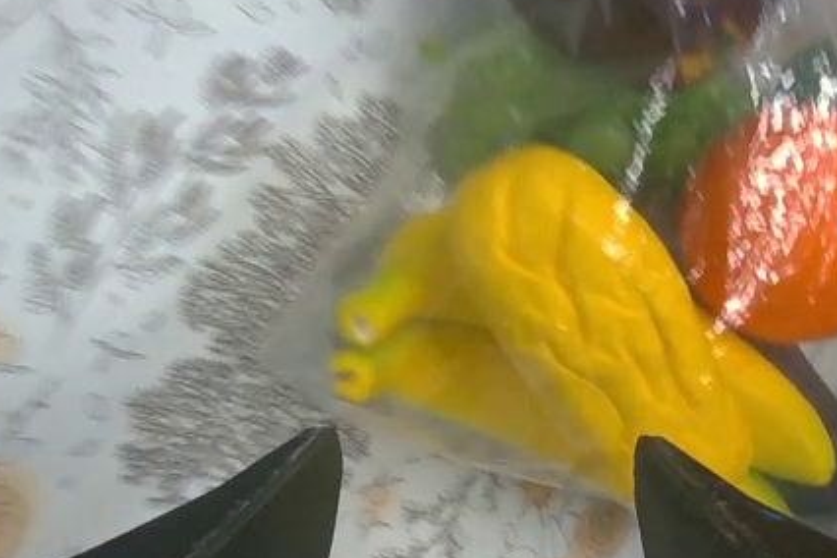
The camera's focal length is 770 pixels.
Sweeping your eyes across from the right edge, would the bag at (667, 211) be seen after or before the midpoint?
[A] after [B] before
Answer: B
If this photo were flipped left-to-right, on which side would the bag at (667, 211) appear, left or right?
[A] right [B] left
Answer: B
